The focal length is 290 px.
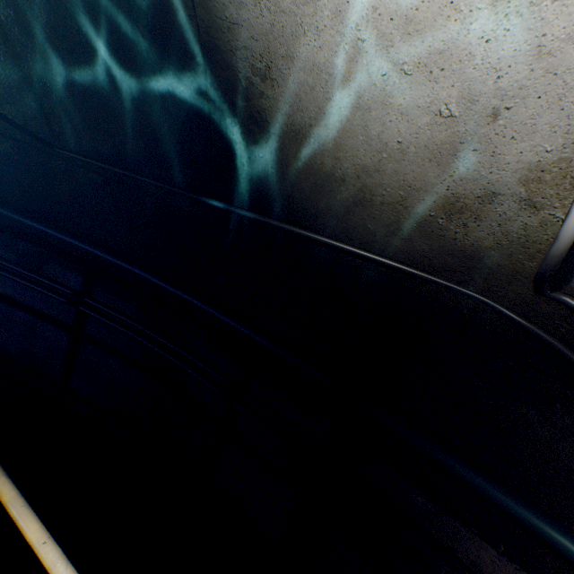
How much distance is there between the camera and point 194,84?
5.82 ft

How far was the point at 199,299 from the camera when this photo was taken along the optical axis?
2.22m

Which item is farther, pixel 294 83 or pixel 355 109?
pixel 294 83

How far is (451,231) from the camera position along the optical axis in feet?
4.50

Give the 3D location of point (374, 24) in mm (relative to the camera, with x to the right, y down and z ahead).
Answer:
(344, -1031, 1128)

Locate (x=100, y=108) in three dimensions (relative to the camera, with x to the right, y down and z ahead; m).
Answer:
(-1.37, -1.31, 2.11)

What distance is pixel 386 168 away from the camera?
1.42 meters

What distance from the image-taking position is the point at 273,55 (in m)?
1.42

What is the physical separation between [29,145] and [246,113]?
208 centimetres

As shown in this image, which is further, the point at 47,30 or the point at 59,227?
the point at 59,227

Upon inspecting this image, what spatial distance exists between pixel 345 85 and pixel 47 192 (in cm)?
268

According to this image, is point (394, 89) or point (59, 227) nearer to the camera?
point (394, 89)

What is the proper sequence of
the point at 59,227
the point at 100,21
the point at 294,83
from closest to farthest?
the point at 294,83 → the point at 100,21 → the point at 59,227

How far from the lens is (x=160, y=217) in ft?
7.66

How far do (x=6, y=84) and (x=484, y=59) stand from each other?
10.6 feet

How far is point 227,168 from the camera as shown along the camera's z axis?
1.97 m

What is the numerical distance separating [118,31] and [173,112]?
1.61 ft

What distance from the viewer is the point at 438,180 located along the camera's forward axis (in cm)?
132

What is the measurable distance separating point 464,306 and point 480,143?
73 cm

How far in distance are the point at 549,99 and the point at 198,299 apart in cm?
214

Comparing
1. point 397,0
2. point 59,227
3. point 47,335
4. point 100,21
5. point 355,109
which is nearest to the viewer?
point 397,0

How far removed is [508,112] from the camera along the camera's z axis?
3.47 ft

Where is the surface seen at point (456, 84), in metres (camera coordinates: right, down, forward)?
(0.65, -0.78, 1.10)
